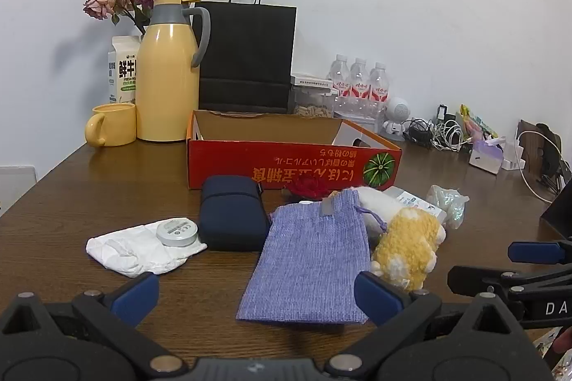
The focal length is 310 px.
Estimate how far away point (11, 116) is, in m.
0.759
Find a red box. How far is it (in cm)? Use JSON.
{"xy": [292, 160], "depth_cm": 41.8}
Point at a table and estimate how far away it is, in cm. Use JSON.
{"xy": [53, 220], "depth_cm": 31.3}
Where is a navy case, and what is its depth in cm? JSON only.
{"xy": [232, 212], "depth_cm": 31.5}
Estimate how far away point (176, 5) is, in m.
0.517
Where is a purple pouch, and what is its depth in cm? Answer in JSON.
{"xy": [310, 259], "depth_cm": 24.8}
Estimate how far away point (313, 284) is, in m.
0.222
